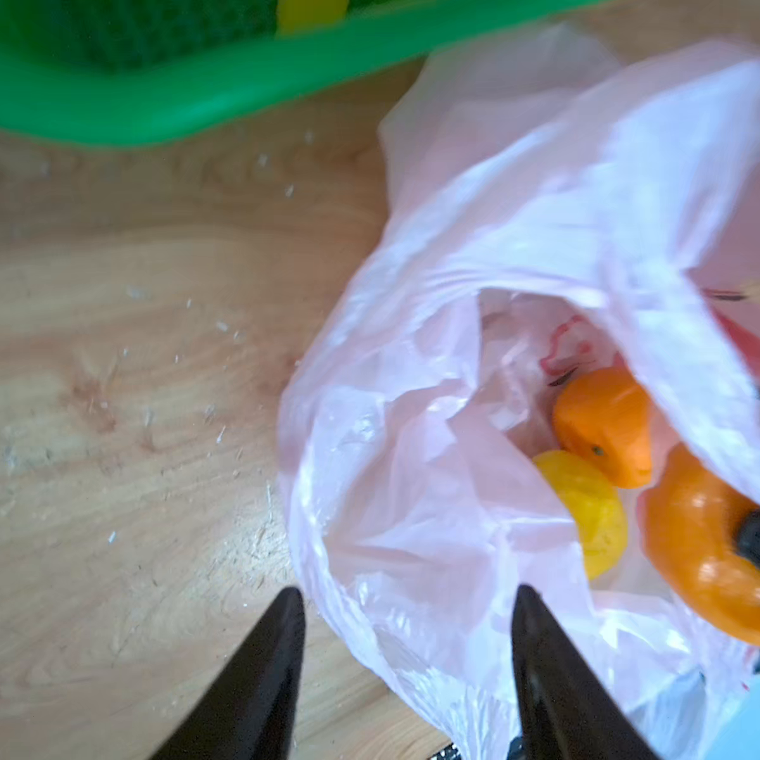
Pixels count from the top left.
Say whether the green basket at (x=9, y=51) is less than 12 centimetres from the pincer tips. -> no
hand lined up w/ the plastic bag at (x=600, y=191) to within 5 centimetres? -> no
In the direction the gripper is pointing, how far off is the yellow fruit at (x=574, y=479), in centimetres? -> 13 centimetres ahead.
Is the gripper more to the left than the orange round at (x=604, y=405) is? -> yes
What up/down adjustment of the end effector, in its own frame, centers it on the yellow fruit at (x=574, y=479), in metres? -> The gripper should go 0.08 metres down.
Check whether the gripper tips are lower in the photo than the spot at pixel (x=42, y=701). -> No.
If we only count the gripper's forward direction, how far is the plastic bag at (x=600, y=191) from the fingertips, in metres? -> That'd be 0.04 metres.
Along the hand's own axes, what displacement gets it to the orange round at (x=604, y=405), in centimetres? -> Shift 13 centimetres to the right, 5 centimetres down and 16 centimetres forward.
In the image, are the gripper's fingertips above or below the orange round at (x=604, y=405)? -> In the image, the gripper's fingertips are below the orange round at (x=604, y=405).
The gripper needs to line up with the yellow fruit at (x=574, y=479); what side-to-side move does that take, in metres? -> About 0.10 metres to the right.
